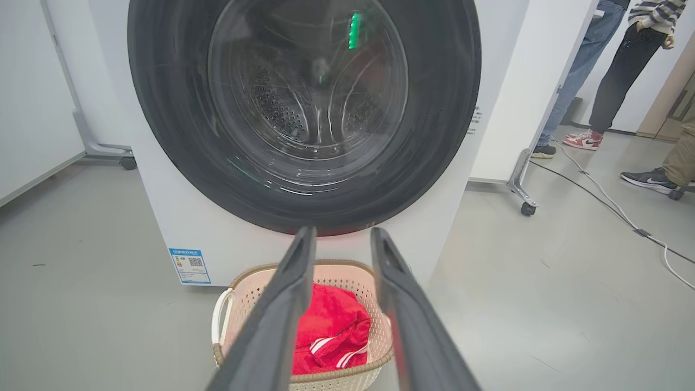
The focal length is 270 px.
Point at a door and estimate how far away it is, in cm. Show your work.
Position in the image: (434, 108)
Endpoints: (146, 118), (471, 118)
Size in the image = 471 − 146 = 325 px
Actual size ≈ 44.0 cm
Distance = focal length × actual size / size in the image = 270 × 44.0 / 325 = 36.6 cm
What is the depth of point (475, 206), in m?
0.879
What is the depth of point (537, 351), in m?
0.465
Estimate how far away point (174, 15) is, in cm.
30.9
